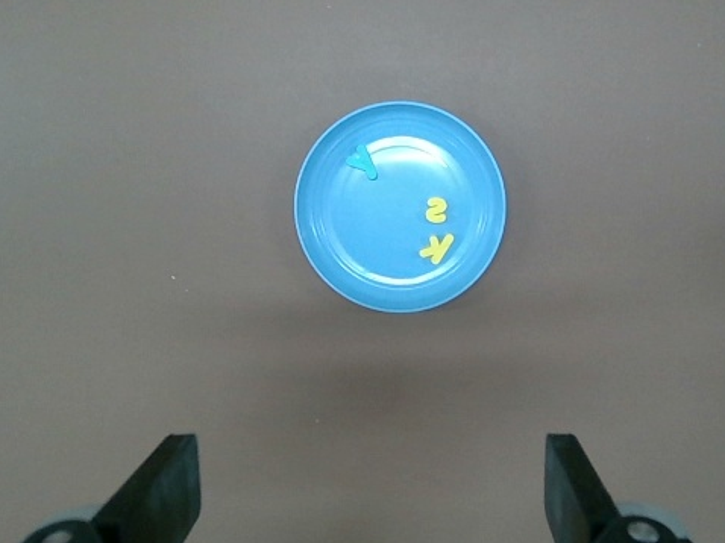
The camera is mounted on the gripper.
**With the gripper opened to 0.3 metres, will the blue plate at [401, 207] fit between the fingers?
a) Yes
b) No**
a

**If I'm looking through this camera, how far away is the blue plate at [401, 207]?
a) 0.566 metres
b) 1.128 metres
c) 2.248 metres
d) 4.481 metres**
a

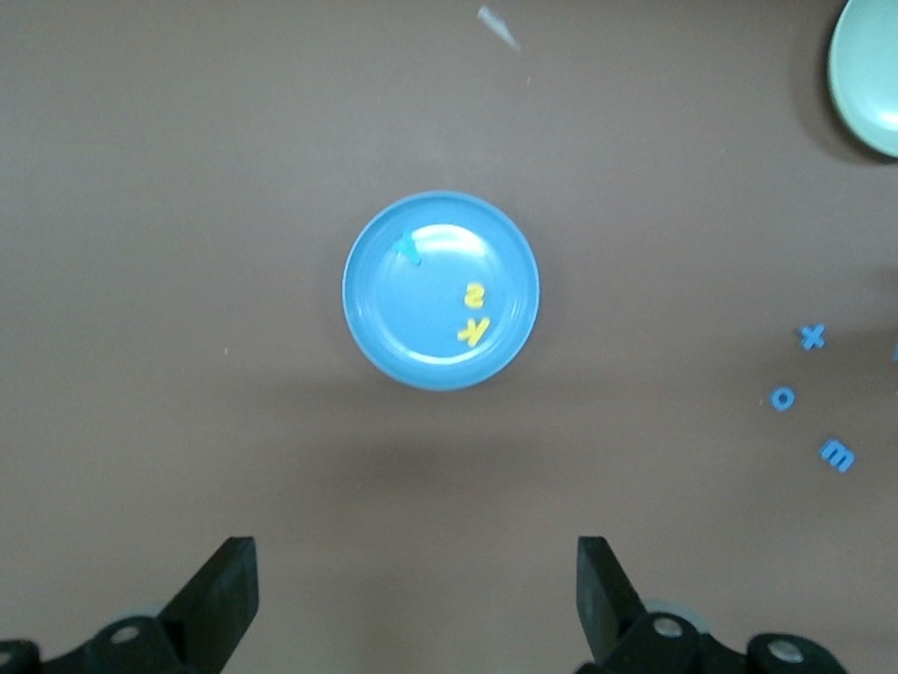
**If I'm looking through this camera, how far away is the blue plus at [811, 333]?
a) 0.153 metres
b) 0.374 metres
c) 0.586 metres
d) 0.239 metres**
c

